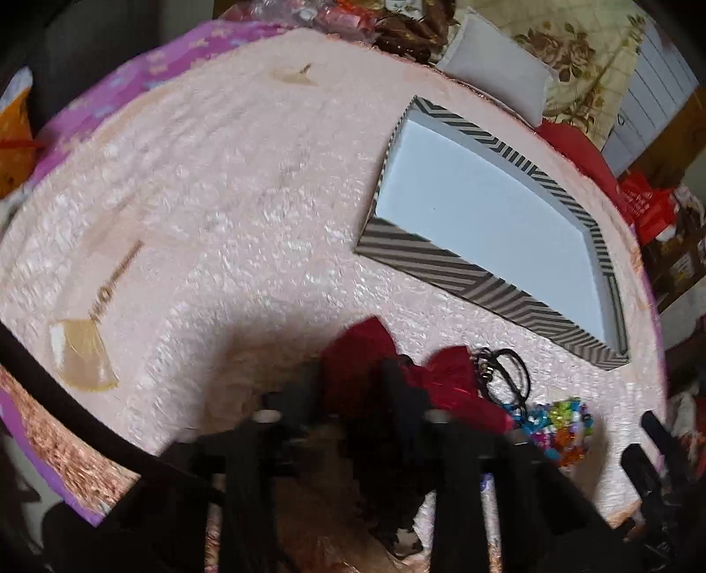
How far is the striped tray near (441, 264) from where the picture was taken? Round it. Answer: Roughly 16 centimetres from the viewpoint.
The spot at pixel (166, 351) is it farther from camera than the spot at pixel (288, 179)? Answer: No.
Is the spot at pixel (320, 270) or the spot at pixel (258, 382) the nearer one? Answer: I'd say the spot at pixel (258, 382).
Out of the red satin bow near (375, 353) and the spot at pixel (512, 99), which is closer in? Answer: The red satin bow near (375, 353), I think.
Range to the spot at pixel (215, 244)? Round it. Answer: I'd say 15 centimetres.
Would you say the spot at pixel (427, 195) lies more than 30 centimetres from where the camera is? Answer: No.
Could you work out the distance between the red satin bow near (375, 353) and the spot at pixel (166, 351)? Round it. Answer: 11 centimetres
